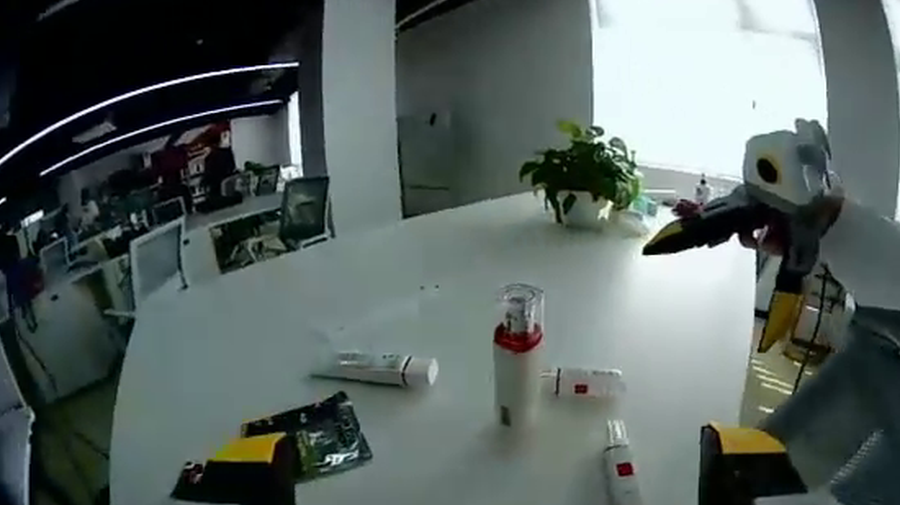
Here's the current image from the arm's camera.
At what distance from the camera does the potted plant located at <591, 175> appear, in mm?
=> 1011 mm
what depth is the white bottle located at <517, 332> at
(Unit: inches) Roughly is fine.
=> 12 in
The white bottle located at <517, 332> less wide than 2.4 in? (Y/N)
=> Y
